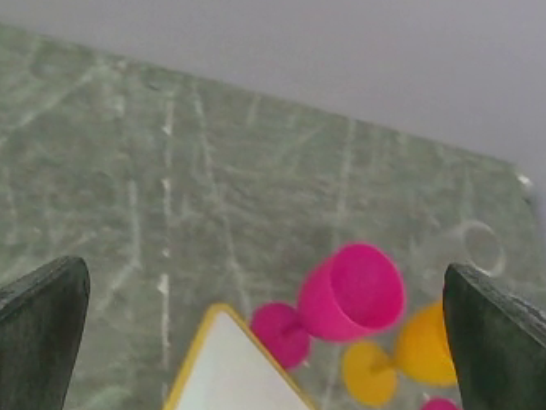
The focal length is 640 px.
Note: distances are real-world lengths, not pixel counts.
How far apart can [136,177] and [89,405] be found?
9.70 inches

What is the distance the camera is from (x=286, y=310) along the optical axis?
0.718m

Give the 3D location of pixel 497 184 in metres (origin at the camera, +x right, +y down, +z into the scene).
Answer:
(0.354, -0.032, 1.010)

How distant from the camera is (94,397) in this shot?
582 mm

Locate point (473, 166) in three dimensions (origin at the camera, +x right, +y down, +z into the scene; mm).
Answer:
(311, -60, 999)

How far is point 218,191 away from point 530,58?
16.72 inches

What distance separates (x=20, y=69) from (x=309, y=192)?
367 mm

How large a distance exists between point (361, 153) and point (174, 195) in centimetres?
29.7

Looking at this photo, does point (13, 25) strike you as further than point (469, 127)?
No

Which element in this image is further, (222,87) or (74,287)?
(222,87)

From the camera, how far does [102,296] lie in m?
0.628

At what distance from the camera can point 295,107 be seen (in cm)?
87.1

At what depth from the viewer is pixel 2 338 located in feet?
0.348

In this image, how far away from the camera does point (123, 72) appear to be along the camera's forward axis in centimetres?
75.9

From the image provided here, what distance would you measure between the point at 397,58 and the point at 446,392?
0.414 meters

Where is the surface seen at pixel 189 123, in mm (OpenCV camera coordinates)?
(-101, -98, 773)

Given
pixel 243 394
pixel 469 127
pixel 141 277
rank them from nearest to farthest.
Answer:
1. pixel 243 394
2. pixel 141 277
3. pixel 469 127

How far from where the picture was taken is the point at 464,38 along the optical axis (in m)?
0.764

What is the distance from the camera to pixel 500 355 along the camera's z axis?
0.382ft

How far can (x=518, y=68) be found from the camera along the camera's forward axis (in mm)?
819

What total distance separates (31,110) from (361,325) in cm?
40.9

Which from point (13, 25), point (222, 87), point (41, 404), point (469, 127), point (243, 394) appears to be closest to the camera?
point (41, 404)

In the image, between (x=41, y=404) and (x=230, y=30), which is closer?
(x=41, y=404)
